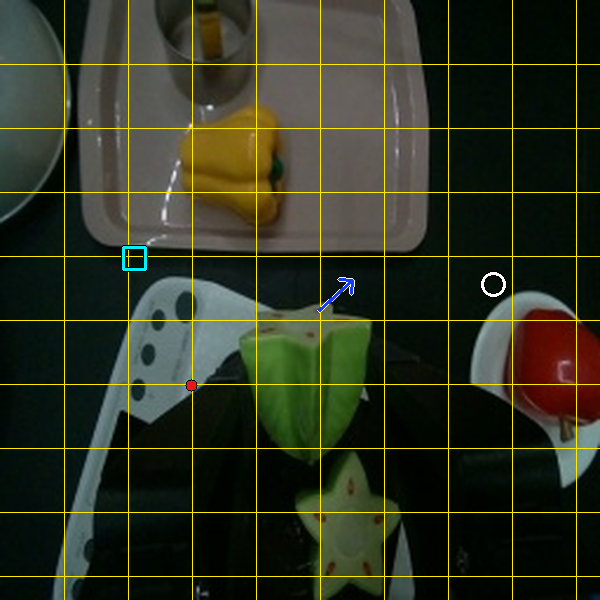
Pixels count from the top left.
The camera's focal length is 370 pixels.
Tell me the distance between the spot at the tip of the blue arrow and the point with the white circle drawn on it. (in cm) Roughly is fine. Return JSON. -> {"result_cm": 11}
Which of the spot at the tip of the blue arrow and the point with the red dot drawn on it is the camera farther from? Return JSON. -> {"result": "spot at the tip of the blue arrow"}
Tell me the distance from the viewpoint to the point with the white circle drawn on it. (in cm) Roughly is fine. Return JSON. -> {"result_cm": 27}
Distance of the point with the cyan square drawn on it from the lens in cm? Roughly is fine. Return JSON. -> {"result_cm": 24}
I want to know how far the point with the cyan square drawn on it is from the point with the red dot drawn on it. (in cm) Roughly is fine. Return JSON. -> {"result_cm": 8}
